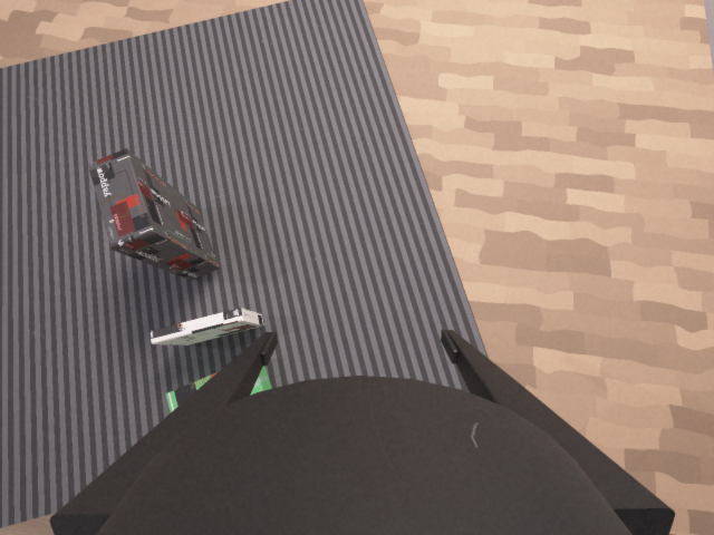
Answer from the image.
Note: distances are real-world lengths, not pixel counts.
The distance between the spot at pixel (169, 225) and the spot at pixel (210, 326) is 0.07 metres.
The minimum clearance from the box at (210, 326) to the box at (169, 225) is 0.04 metres.
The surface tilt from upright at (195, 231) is 0 deg.
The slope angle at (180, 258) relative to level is 90 deg.
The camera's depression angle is 76 deg.
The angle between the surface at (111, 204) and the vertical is 90 deg.
